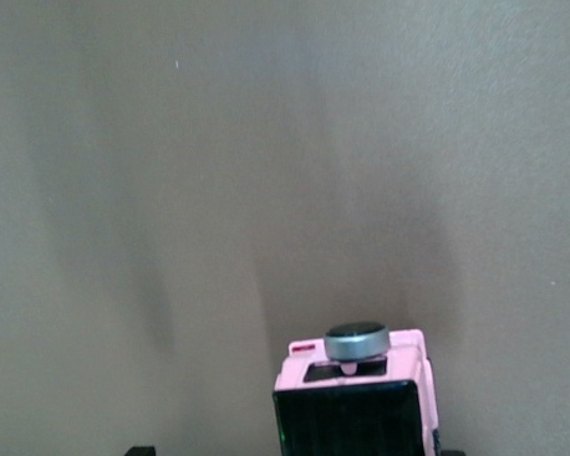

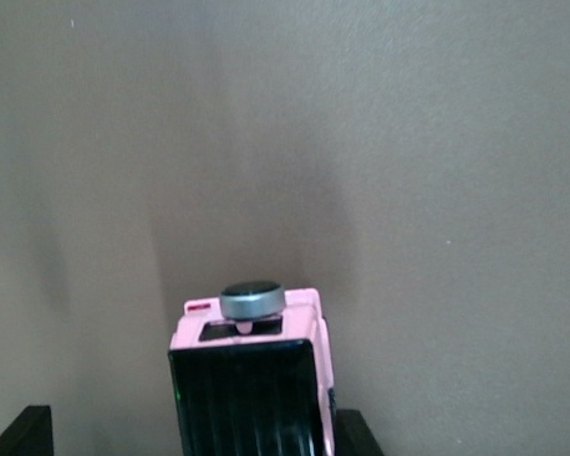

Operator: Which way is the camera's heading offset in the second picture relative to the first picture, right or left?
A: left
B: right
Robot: B
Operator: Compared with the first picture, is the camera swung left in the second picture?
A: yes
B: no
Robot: B
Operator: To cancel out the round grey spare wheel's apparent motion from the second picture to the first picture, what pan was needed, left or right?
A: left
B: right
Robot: B
